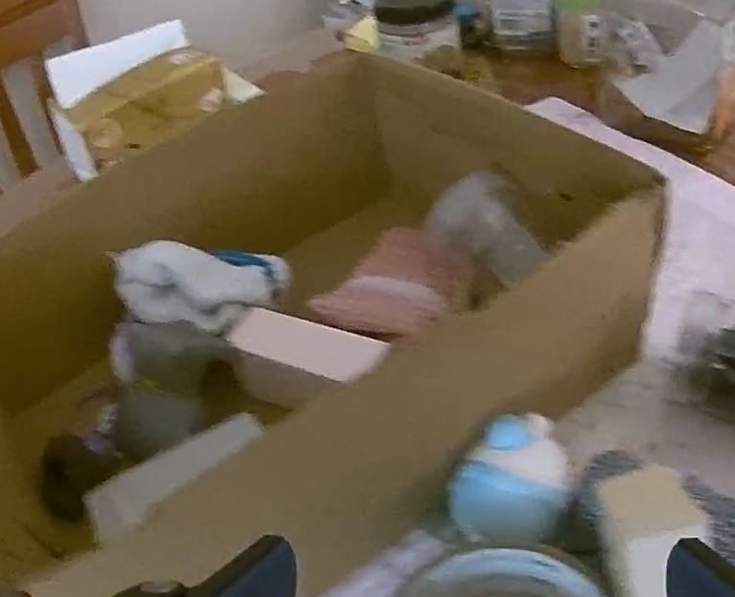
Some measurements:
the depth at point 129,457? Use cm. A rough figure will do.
roughly 33 cm

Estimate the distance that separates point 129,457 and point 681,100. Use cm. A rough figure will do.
roughly 42 cm

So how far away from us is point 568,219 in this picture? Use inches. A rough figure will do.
roughly 13 in

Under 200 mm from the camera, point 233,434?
no

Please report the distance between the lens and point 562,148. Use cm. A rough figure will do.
roughly 31 cm

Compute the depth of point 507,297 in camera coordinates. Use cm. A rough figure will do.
roughly 23 cm

